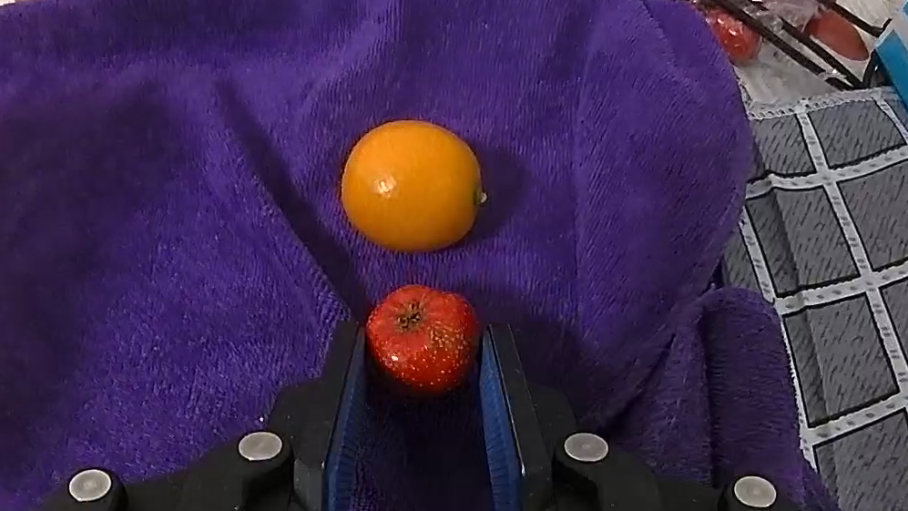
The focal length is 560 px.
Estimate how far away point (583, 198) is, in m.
0.14
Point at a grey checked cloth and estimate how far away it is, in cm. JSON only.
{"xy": [868, 308], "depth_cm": 12.6}
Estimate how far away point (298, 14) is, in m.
0.18
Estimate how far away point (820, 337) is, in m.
0.13
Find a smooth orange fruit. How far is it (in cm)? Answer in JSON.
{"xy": [411, 185], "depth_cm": 12.8}
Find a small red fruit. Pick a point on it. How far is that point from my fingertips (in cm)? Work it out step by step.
Where the fingertips would meet: at (428, 353), depth ~ 12.9 cm
Small red fruit: at (422, 340), depth ~ 11.0 cm
Ahead = object depth - fingertip depth = 11.0 - 12.9 = -1.9 cm
Right of the fingertips ~ -0.1 cm
Down from the fingertips ~ -0.8 cm
Total distance = sqrt(ahead**2 + right**2 + down**2) = sqrt((-1.9)**2 + (-0.1)**2 + (-0.8)**2) = 2.1 cm
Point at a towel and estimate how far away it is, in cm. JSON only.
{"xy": [139, 171], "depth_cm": 16.3}
